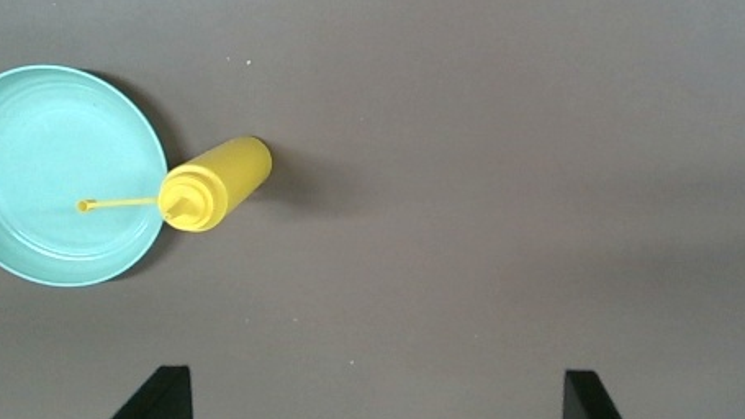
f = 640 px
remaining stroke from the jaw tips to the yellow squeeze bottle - 11 inches
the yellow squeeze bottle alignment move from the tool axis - 5 inches to the left / 0 inches up
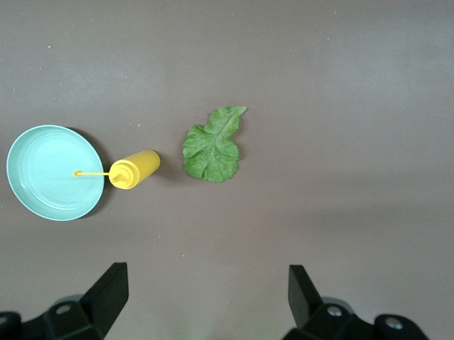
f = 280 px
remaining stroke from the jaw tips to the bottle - 11 inches
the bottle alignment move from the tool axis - 5 inches to the left / 1 inch up
